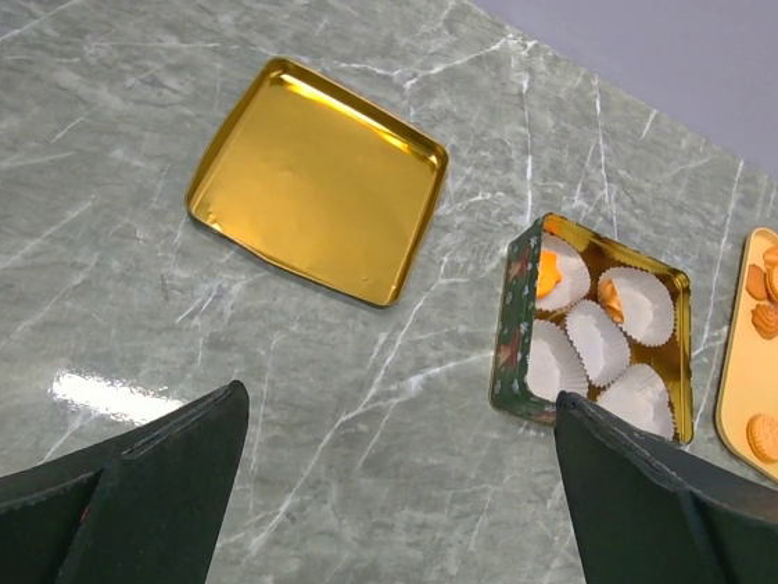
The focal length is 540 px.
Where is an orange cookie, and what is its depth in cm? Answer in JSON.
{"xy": [766, 437], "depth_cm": 54.7}
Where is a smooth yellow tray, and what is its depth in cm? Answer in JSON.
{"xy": [314, 179], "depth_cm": 44.5}
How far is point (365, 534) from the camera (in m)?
0.378
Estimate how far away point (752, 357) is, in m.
0.594
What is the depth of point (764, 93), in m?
0.630
